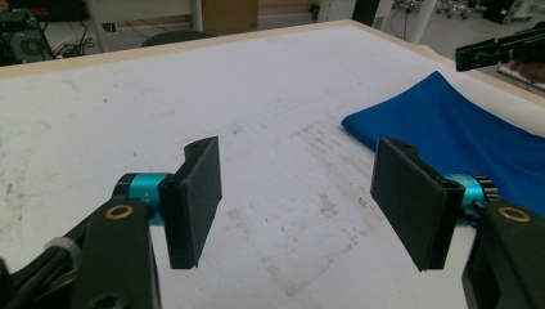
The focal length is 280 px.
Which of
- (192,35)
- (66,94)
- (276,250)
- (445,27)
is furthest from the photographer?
(445,27)

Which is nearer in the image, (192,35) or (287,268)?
(287,268)

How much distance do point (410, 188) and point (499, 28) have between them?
429.5cm

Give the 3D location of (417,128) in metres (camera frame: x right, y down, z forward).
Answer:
(0.166, -0.030, 0.320)

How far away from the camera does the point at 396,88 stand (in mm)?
405

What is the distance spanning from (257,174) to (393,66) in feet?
1.146

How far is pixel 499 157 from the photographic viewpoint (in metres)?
0.296

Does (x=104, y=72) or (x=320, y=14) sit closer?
(x=104, y=72)

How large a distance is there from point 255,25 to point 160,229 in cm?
243.2

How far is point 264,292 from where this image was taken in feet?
0.560

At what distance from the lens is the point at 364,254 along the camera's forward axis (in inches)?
7.77

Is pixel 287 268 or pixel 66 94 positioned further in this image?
pixel 66 94

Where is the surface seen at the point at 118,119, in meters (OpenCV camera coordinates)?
(-0.156, -0.036, 0.282)

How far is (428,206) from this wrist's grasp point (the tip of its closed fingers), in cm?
5.0

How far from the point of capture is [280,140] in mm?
283

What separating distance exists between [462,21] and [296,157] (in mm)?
4074

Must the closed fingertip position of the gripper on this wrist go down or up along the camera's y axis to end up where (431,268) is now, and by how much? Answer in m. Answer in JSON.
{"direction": "down", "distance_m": 0.030}

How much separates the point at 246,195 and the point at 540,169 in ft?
1.003

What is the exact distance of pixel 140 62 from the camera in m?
0.379

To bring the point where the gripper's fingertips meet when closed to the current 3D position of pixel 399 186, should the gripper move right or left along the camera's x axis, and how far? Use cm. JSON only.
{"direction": "right", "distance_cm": 3.2}

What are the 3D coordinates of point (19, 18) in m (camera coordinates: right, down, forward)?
(-1.148, -0.617, 1.263)

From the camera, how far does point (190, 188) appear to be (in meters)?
0.077

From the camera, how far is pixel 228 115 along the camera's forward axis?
30.8 centimetres

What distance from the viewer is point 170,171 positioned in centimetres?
23.6

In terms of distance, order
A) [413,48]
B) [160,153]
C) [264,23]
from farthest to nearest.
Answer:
[264,23] > [413,48] > [160,153]

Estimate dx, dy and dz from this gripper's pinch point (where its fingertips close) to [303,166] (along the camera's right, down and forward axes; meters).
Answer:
(0.019, 0.009, 0.147)

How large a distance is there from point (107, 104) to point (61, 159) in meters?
0.087
